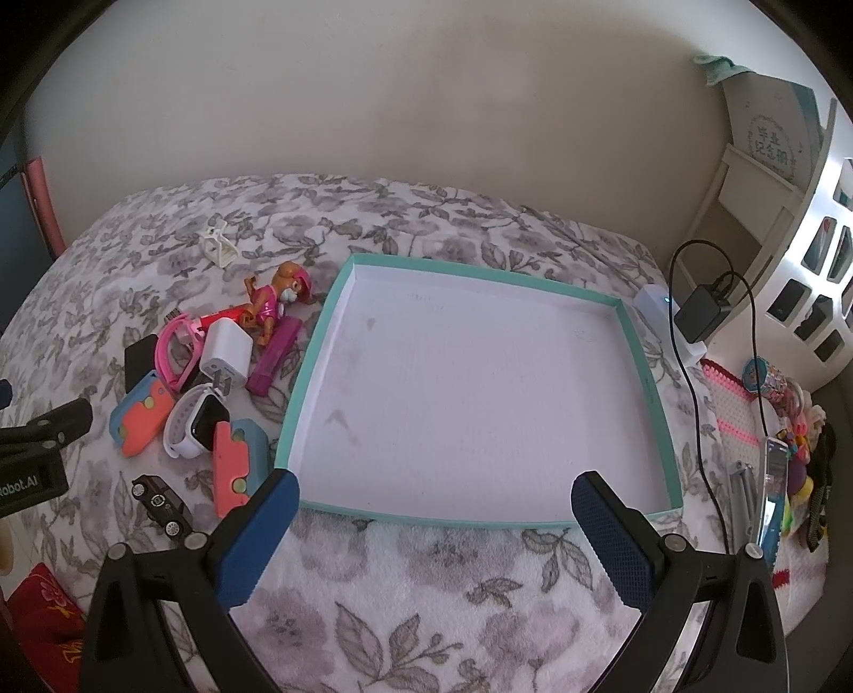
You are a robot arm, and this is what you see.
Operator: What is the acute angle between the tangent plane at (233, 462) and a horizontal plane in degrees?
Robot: about 2 degrees
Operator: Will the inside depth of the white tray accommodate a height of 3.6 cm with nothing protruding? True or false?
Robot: false
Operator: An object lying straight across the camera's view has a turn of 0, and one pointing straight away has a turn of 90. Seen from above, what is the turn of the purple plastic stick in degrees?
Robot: about 80 degrees
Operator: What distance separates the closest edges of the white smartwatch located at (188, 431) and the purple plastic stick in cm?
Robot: about 2.4 cm
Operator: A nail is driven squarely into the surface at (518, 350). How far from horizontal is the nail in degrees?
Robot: about 89 degrees
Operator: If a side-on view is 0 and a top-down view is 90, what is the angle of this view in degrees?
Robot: about 50 degrees
